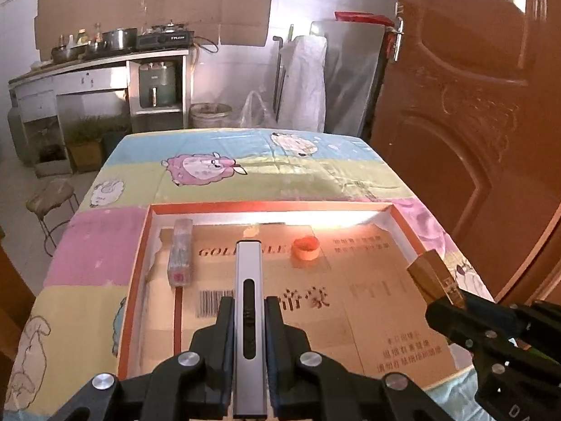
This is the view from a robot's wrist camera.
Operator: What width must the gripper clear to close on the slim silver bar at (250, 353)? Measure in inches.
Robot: 0.4 inches
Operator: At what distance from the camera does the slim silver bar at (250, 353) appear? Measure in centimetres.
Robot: 8.8 centimetres
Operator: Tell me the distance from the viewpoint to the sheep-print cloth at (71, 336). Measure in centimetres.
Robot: 19.5 centimetres
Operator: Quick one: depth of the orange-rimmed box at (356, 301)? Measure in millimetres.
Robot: 246 millimetres
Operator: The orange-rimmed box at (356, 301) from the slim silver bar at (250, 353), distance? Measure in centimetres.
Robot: 19.0 centimetres
